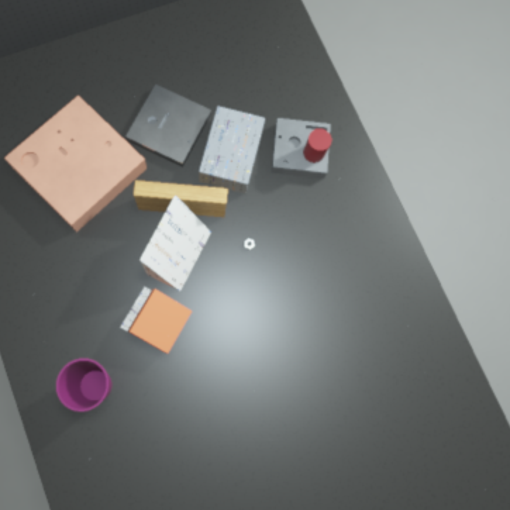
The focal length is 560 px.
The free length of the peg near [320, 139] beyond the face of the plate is 0.057 m.
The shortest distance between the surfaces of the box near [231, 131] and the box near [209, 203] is 0.029 m.
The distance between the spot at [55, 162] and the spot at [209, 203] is 0.291 m.
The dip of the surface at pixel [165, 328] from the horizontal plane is 16 degrees.
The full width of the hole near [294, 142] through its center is 0.024 m.
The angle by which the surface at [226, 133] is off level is 0 degrees.
